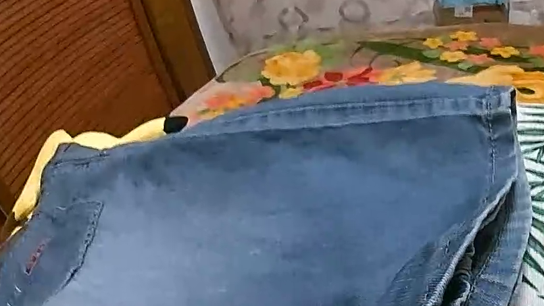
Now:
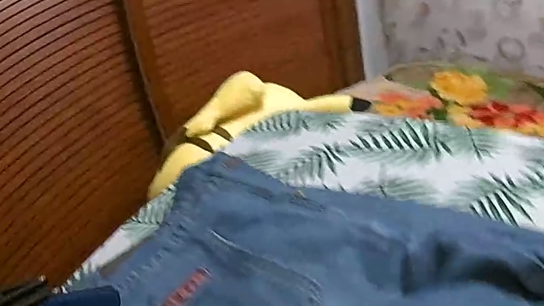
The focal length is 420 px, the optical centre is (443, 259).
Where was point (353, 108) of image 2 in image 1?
[167, 129]
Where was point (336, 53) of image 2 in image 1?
[164, 71]
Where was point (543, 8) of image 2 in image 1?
out of view
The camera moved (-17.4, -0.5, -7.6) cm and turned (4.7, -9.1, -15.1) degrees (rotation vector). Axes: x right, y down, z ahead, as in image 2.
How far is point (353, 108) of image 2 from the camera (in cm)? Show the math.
Same point in image 1: (167, 129)
Lens distortion: too large to triangulate
Estimated depth ≈ 83.9 cm
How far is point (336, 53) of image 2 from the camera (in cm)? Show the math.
Same point in image 1: (164, 71)
Lens distortion: too large to triangulate
Estimated depth ≈ 122.0 cm
